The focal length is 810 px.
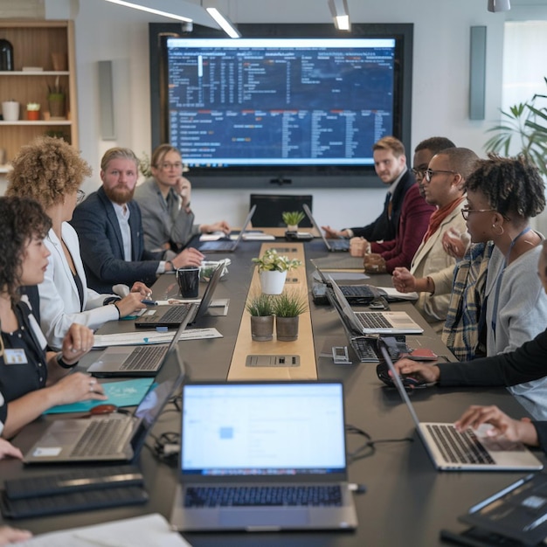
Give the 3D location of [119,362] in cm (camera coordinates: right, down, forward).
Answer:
(-45, 26, 238)

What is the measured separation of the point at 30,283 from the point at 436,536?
48.7 inches

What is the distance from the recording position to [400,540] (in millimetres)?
1339

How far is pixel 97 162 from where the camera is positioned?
733 cm

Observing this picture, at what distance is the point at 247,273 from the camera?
4074 mm

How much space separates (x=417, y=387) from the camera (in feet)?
7.00

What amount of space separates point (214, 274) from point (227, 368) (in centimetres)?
70

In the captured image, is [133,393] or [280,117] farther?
[280,117]

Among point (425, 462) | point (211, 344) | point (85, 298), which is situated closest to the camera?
point (425, 462)

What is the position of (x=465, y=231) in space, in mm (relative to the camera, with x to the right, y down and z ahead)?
(880, -194, 3707)

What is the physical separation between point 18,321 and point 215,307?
117 centimetres

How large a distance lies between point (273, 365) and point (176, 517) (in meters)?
1.00

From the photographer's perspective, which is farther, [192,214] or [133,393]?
[192,214]

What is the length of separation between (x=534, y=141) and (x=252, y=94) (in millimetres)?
2434

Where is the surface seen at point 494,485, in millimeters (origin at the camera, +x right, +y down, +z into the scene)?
(424, 407, 1554)

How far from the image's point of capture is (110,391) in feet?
6.92

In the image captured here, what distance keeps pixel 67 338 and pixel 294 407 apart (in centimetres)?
99

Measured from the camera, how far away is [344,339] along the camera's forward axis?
269 cm

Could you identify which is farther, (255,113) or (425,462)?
(255,113)

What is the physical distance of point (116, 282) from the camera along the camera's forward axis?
13.8 feet

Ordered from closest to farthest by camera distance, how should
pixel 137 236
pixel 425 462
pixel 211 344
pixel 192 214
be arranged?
pixel 425 462 → pixel 211 344 → pixel 137 236 → pixel 192 214

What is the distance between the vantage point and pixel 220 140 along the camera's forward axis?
284 inches

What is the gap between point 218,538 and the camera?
1.36 meters
